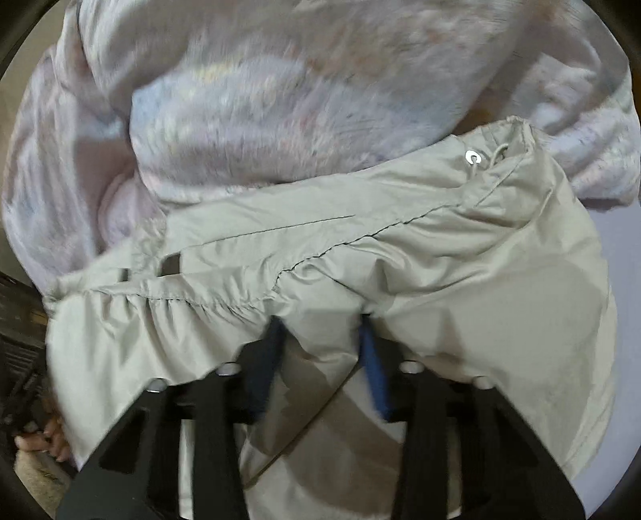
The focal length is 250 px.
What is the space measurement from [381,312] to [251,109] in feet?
0.474

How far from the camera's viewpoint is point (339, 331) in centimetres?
11.8

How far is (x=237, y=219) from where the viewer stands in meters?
0.141

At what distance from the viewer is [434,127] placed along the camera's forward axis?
0.133m

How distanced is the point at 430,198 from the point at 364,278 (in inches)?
2.22

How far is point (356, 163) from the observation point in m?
0.159

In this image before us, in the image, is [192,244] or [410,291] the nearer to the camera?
[410,291]

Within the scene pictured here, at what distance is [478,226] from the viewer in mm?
116

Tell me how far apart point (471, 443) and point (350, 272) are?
0.314 feet

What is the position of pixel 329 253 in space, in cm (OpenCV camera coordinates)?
(0.5, -0.3, 12.8)

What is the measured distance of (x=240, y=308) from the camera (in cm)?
13.3

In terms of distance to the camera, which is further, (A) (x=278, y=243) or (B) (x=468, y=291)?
(A) (x=278, y=243)

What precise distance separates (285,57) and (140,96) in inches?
5.32

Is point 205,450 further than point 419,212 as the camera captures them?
No

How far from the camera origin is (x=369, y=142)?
0.148m

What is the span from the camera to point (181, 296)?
139mm

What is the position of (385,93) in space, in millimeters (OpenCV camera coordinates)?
(39, -100, 119)

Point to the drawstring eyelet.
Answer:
(474,157)
